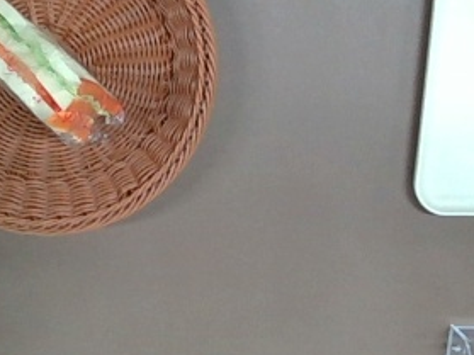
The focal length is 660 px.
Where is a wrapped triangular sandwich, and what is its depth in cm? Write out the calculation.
Position in the image: (43, 73)
Opposite edges: (17, 96), (64, 49)
Size in the image = sqrt((64 - 17)**2 + (96 - 49)**2) = 66 px
Physical size ~ 5.1 cm
Distance from the camera = focal length * physical size / size in the image = 660 * 5.1 / 66 = 51.0 cm
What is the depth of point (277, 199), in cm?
64.6
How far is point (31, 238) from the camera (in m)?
0.642
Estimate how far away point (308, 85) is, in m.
0.625
